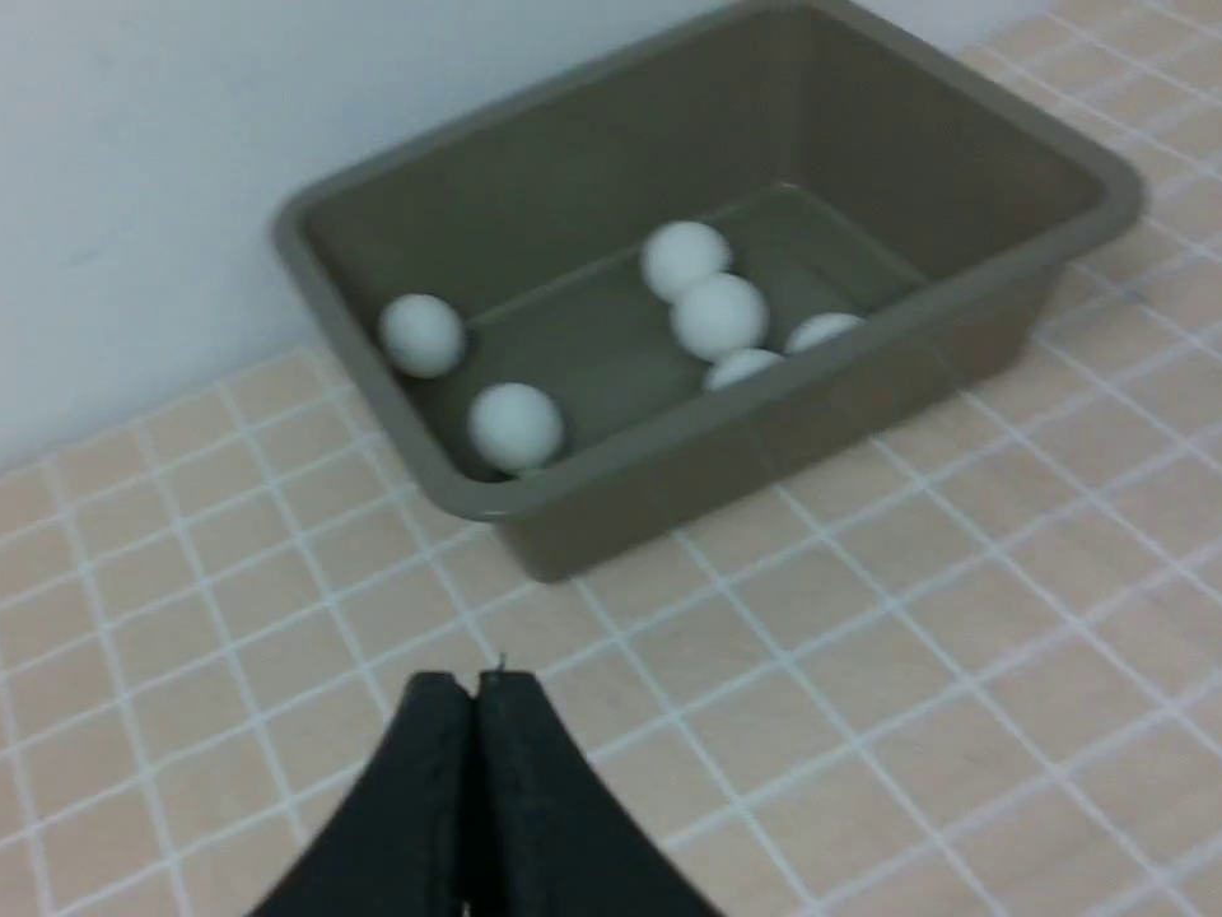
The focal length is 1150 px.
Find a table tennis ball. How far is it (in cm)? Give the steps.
Pixel: (419, 326)
Edge pixels: (401, 297), (444, 372)
Apparent size = √((444 − 401)² + (372 − 297)²) = 86 px
Physical size ≈ 4.1 cm
Distance = focal length × physical size / apparent size = 1150 × 4.1 / 86 = 54.8 cm
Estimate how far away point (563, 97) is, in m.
0.537
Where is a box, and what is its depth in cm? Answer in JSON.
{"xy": [905, 199], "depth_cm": 53.8}
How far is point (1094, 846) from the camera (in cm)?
36.1
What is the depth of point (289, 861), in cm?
41.1
